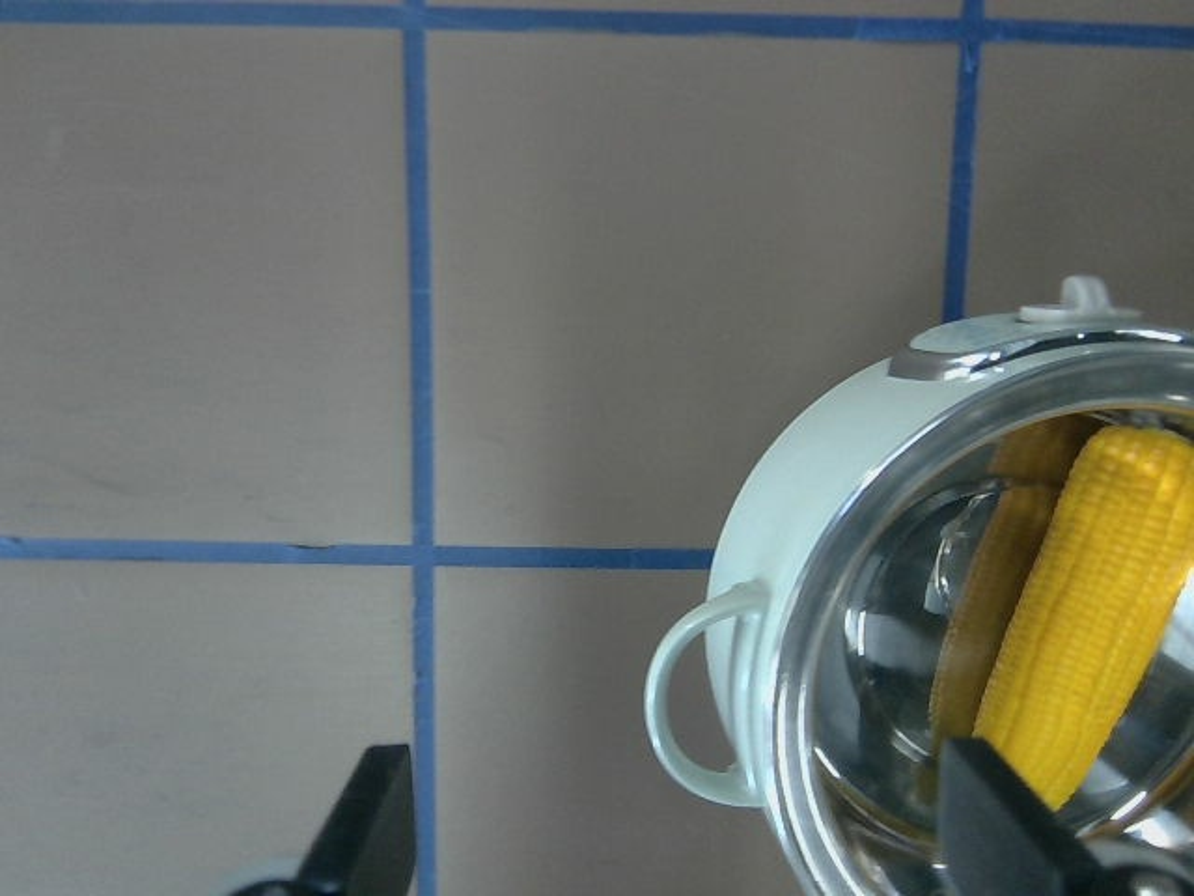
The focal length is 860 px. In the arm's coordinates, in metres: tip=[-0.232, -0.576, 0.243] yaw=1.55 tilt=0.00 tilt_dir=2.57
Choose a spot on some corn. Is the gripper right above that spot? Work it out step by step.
Corn: pixel (1109, 574)
Spot straight below the gripper: (628, 521)
Error right in the picture: about 0.171 m
Error up in the picture: about -0.004 m
Picture right, in the arm's axes = (cos(yaw), sin(yaw)) = (cos(1.55), sin(1.55)) = (0.021, 1.000)
Picture up, in the arm's axes = (-sin(yaw), cos(yaw)) = (-1.000, 0.021)
Move = error right * picture right + error up * picture up = 0.171 * (0.021, 1.000) + (-0.004) * (-1.000, 0.021) = (0.008, 0.171) m
New position = tip + move = (-0.232, -0.576) + (0.008, 0.171) = (-0.224, -0.405) m
Length of the move = sqrt(0.008^2 + 0.171^2) = 0.171 m
Lined up (within 0.02 m)? 0.171 >= 0.02, so no
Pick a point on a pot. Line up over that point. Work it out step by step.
Pot: pixel (840, 559)
Spot straight below the gripper: (628, 521)
Error right in the picture: about 0.061 m
Error up in the picture: about 0.012 m (measured parallel to the ground, though from here the point appears below the landing spot)
Picture right, in the arm's axes = (cos(yaw), sin(yaw)) = (cos(1.55), sin(1.55)) = (0.021, 1.000)
Picture up, in the arm's axes = (-sin(yaw), cos(yaw)) = (-1.000, 0.021)
Move = error right * picture right + error up * picture up = 0.061 * (0.021, 1.000) + 0.012 * (-1.000, 0.021) = (-0.011, 0.061) m
New position = tip + move = (-0.232, -0.576) + (-0.011, 0.061) = (-0.243, -0.515) m
Length of the move = sqrt((-0.011)^2 + 0.061^2) = 0.062 m
Lined up already (within 0.02 m)? 0.062 >= 0.02, so no
